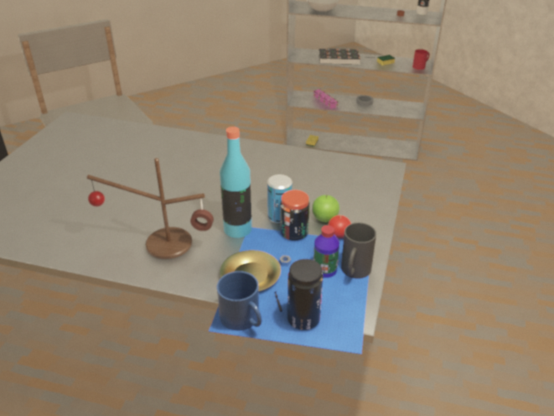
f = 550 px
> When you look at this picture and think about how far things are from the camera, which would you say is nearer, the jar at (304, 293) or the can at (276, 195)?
jar
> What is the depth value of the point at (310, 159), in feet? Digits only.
5.8
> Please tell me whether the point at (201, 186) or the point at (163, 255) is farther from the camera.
point at (201, 186)
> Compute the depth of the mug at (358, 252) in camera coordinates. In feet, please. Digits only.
4.2
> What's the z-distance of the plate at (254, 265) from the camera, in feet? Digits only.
4.5
